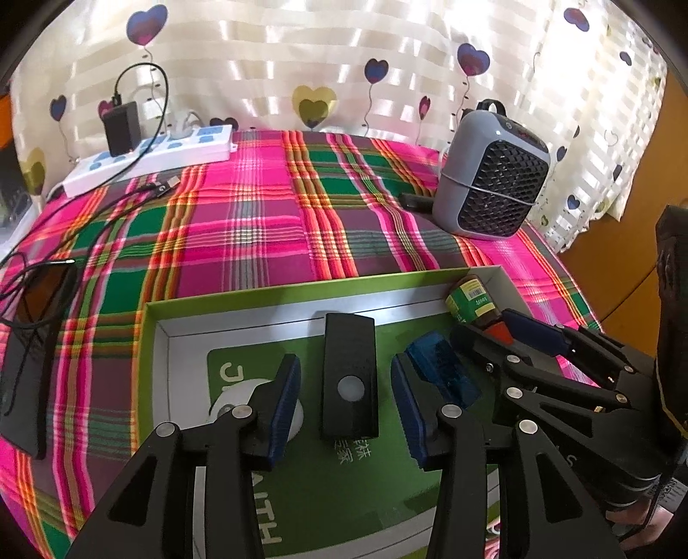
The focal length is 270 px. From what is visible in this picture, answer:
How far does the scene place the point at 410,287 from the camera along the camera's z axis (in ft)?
0.54

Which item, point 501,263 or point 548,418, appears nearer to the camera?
point 548,418

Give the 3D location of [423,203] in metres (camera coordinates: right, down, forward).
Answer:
(0.086, -0.095, 0.263)

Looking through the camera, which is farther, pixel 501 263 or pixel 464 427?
pixel 501 263

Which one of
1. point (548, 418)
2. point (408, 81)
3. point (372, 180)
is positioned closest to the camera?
point (548, 418)

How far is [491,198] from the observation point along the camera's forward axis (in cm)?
20.6

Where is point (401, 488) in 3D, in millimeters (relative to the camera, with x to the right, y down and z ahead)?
(30, 102, 108)

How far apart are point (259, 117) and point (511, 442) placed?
0.45 m

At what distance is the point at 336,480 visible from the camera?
107mm

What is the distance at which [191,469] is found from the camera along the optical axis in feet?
0.20

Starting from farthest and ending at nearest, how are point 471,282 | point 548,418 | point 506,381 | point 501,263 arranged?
1. point 501,263
2. point 471,282
3. point 506,381
4. point 548,418

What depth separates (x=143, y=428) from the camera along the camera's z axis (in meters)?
0.08

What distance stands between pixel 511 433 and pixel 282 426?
7.6 cm

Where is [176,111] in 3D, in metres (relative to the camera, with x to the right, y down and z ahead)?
(-0.245, -0.265, 0.261)

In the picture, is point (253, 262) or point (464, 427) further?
point (253, 262)

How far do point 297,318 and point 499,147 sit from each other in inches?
8.08

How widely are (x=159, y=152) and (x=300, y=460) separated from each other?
333 millimetres

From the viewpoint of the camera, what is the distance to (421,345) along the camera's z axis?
0.15 meters

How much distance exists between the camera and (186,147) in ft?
0.77

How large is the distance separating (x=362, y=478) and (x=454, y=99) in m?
0.54

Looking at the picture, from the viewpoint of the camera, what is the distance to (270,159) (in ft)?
0.92

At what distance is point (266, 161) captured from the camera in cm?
27.6
